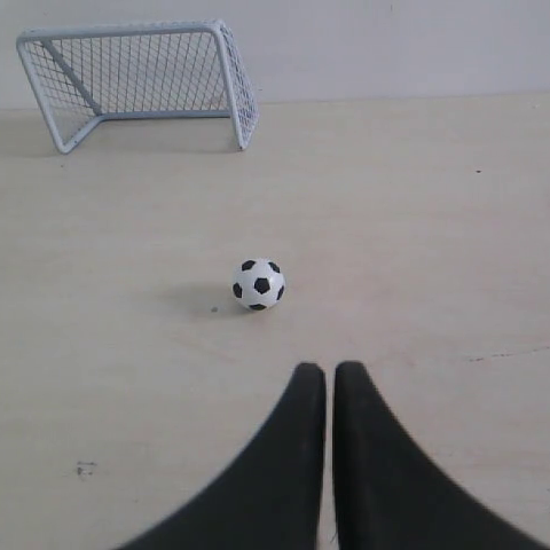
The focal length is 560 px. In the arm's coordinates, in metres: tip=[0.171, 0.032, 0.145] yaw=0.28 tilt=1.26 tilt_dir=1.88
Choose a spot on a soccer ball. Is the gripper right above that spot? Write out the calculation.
Soccer ball: at (258, 283)
Spot straight below the gripper: below the picture
Error right in the picture ≈ -0.060 m
Error up in the picture ≈ 0.204 m
Picture right, in the arm's axes = (cos(yaw), sin(yaw)) = (cos(0.28), sin(0.28)) = (0.961, 0.276)
Picture up, in the arm's axes = (-sin(yaw), cos(yaw)) = (-0.276, 0.961)
Move = error right × picture right + error up × picture up = -0.060 × (0.961, 0.276) + 0.204 × (-0.276, 0.961) = (-0.114, 0.179) m
New position = tip + move = (0.171, 0.032) + (-0.114, 0.179) = (0.057, 0.211) m
Distance to move = √((-0.114)² + 0.179²) = 0.212 m
Lined up (within 0.02 m)? 0.212 ≥ 0.02, so no
